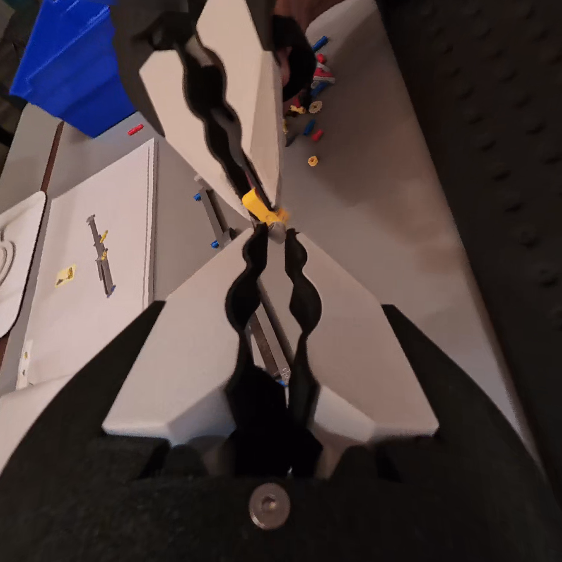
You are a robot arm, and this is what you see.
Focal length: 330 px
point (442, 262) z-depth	0.205 m.
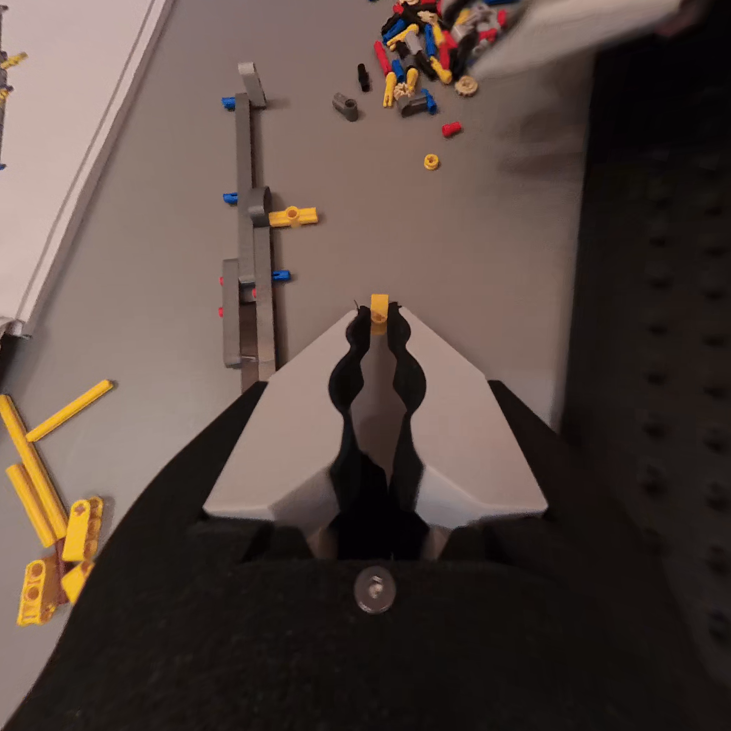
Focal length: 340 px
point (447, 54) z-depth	0.188 m.
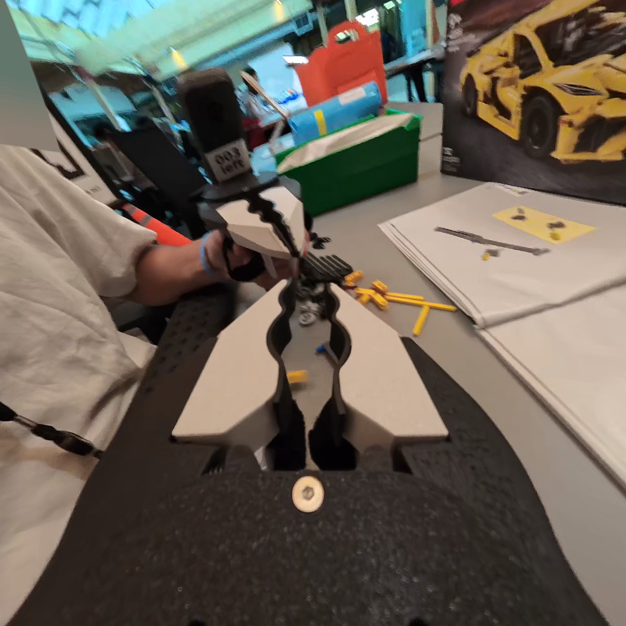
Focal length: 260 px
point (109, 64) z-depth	4.719 m.
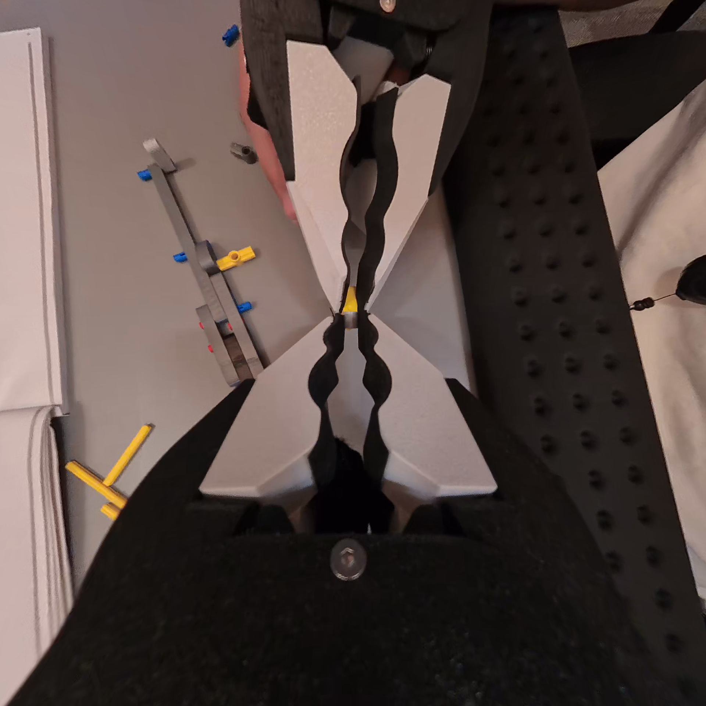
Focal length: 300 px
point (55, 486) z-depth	0.168 m.
